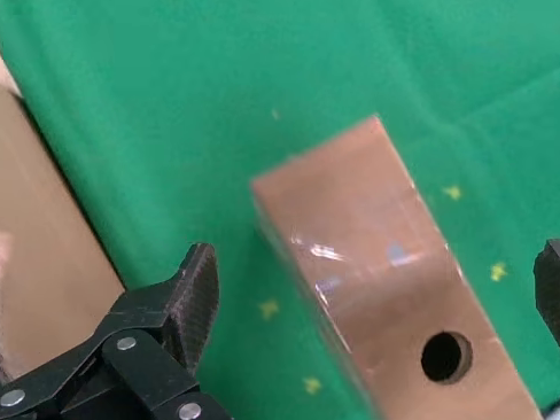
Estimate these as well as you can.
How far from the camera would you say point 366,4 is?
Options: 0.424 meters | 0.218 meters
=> 0.424 meters
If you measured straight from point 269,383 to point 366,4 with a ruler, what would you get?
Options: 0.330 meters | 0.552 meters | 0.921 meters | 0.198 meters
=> 0.330 meters
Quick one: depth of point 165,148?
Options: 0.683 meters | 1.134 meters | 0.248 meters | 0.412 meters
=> 0.412 meters
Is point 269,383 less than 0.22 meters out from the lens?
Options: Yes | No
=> No
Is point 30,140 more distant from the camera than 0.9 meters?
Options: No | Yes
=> No
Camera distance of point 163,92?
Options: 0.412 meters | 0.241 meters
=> 0.412 meters
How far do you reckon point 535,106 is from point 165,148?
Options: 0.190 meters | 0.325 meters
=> 0.325 meters
